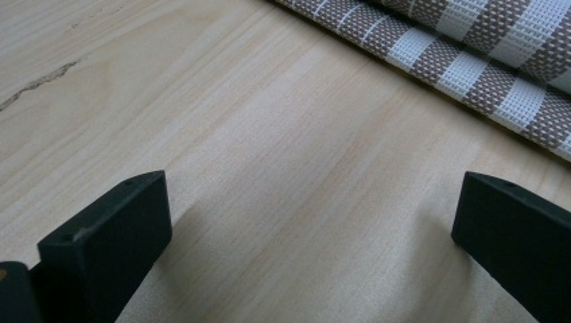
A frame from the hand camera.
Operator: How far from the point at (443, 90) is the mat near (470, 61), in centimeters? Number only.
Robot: 1.5
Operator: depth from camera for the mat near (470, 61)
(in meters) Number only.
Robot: 0.115
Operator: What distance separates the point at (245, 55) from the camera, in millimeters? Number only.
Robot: 133
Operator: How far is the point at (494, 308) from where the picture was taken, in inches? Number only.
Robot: 3.5
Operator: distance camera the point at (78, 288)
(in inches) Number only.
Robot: 2.1
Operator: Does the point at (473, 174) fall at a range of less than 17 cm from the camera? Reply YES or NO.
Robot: YES
